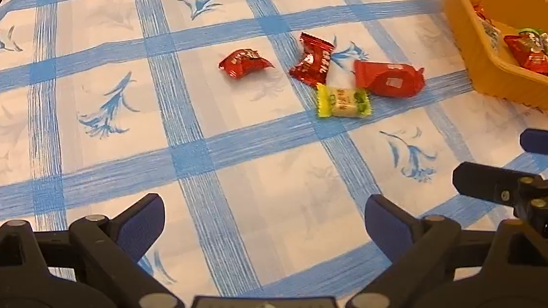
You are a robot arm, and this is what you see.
The small red candy at 245,62 stays put; if you carried the larger red packet there, would you move it right or left across the image?
left
Which direction, right or left, gets the yellow-green candy at 344,101 over to the orange basket at 503,83?
right
The orange basket at 503,83 stays where it is. Does the red wrapped candy at 313,59 need to be moved left or right to reach it?
right
Is a gripper opening of 0.014 m too small to fit around the larger red packet? (Y/N)
Y
